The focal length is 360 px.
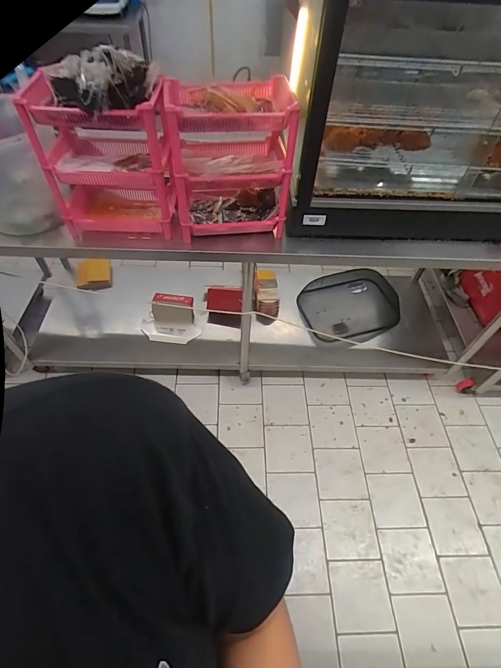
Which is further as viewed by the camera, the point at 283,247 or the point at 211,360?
the point at 211,360

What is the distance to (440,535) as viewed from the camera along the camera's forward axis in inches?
52.08

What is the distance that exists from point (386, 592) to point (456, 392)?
2.993 ft

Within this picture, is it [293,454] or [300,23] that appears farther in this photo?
[293,454]

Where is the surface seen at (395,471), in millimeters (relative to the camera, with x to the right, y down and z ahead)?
(587, 561, 1462)

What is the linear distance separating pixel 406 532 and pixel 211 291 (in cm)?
125.8

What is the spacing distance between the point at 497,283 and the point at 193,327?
4.570ft

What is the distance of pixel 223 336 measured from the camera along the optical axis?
5.493 feet

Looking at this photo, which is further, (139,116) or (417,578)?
(417,578)

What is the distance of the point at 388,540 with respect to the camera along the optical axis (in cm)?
132.0

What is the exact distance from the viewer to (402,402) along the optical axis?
5.434 ft

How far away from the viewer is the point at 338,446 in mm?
1530

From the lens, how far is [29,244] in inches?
40.43

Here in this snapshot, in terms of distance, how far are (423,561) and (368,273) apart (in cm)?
121.4

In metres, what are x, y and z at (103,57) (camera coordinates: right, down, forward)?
(-0.315, -0.595, 0.772)

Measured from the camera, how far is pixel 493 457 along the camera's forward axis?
4.967 feet

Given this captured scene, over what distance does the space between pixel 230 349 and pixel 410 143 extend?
101.8 cm

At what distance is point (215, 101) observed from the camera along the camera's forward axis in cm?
80.2

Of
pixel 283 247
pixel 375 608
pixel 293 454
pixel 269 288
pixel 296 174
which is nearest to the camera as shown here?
pixel 296 174

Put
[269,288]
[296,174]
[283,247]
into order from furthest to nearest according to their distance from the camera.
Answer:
[269,288]
[283,247]
[296,174]

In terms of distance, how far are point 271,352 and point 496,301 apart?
3.476 ft

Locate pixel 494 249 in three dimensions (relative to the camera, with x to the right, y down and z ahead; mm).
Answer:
(720, -250, 1061)

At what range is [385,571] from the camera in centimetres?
126.7
